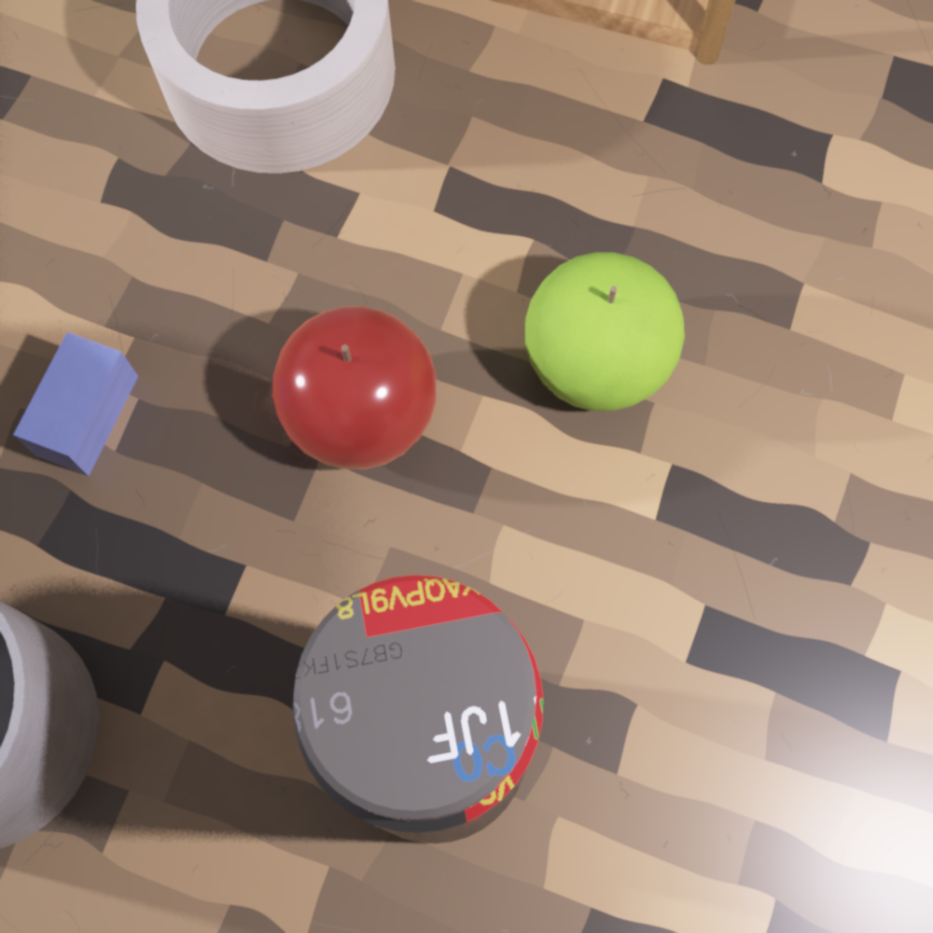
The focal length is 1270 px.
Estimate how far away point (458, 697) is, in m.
0.33
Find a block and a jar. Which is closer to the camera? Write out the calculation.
Block: pixel (76, 404), depth ≈ 48.7 cm
Jar: pixel (418, 707), depth ≈ 32.5 cm
Comparison: 32.5 < 48.7
Closer: jar
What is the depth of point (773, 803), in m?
0.46
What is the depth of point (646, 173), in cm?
54.4
